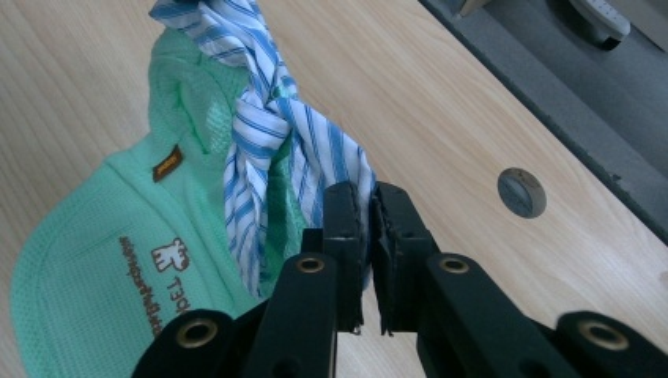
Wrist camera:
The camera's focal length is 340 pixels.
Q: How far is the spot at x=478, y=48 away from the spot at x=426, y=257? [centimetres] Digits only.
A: 130.3
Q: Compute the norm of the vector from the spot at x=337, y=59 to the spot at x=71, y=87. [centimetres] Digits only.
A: 21.7
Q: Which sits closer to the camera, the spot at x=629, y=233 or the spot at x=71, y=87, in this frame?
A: spot at x=71, y=87
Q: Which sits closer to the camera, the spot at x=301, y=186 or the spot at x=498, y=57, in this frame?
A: spot at x=301, y=186
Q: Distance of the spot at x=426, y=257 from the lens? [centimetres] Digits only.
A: 7.4
